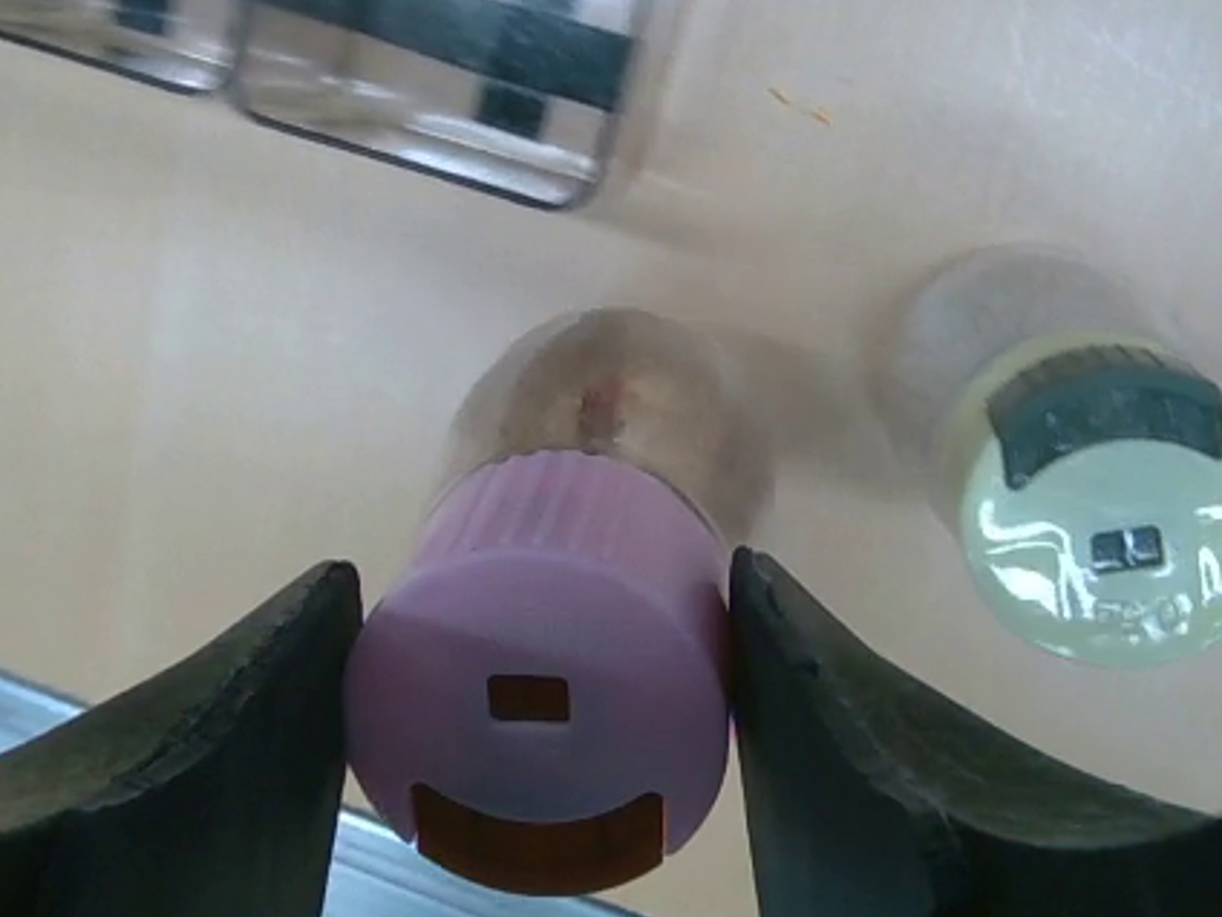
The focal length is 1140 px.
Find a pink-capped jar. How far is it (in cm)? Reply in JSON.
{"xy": [537, 673], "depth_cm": 12.9}
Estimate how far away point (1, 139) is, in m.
0.306
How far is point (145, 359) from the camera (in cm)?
31.4
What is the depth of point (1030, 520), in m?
0.170
